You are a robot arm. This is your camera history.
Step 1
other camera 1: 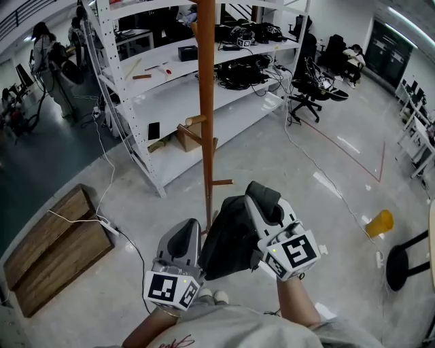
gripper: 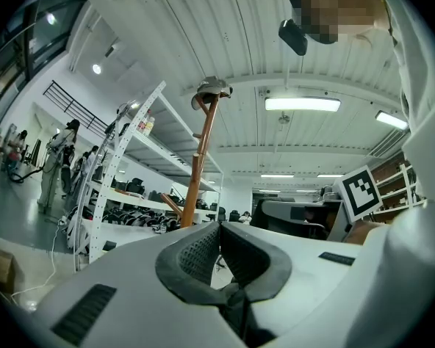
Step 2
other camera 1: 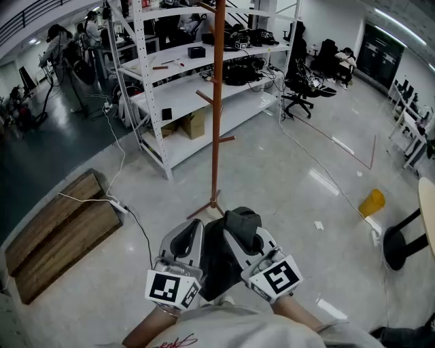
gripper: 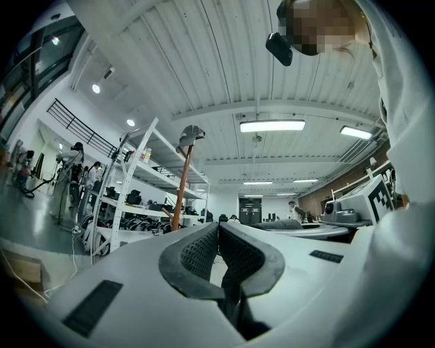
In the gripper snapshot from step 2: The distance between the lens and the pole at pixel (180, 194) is 0.55 metres.
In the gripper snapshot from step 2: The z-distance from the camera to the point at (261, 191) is 5.56 metres.
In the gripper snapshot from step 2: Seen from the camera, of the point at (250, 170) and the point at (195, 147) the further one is the point at (250, 170).
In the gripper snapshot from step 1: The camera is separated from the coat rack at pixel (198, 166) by 0.29 metres.
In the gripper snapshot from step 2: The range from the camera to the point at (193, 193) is 1.84 metres.
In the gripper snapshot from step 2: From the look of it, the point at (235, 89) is 1.37 metres from the camera.
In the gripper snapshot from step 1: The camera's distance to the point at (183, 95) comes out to 1.60 metres.
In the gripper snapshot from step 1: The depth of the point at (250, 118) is 2.07 metres.
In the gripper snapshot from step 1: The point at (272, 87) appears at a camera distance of 1.35 metres.
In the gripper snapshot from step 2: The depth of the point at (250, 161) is 3.19 metres.
